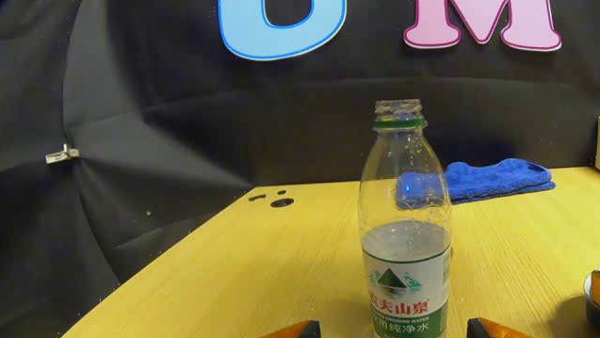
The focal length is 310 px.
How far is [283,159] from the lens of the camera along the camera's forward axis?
69.4 cm

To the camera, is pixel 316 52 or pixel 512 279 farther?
pixel 316 52

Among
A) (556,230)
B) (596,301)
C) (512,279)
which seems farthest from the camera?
(556,230)

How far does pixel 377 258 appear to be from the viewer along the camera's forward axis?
171 millimetres

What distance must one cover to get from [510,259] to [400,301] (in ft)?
0.72

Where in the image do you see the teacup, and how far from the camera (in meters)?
[593,287], 0.127 meters

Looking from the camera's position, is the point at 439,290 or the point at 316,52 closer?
the point at 439,290

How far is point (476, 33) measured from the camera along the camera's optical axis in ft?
1.53

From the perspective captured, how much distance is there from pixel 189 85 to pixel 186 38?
0.13 meters

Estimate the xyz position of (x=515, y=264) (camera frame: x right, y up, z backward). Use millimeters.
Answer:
(247, -129, -270)

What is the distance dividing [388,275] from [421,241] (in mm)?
34

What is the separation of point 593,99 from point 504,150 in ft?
0.95

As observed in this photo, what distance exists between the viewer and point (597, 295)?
120 millimetres

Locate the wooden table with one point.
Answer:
[233,285]

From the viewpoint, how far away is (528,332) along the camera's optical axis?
16.8cm

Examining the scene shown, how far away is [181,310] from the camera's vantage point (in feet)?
1.06

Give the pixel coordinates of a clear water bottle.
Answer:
(404, 239)

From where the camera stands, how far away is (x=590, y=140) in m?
0.47

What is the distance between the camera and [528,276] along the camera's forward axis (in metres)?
0.24

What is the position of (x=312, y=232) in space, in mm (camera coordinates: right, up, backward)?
(17, -117, -484)
